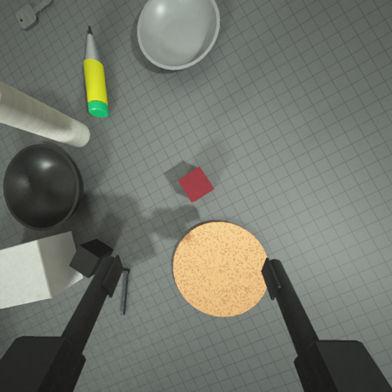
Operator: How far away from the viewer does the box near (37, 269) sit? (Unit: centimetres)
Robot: Approximately 16.1 cm.
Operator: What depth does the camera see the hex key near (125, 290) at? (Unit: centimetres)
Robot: Approximately 18.7 cm.
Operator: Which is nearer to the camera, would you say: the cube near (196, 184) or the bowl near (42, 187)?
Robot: The cube.
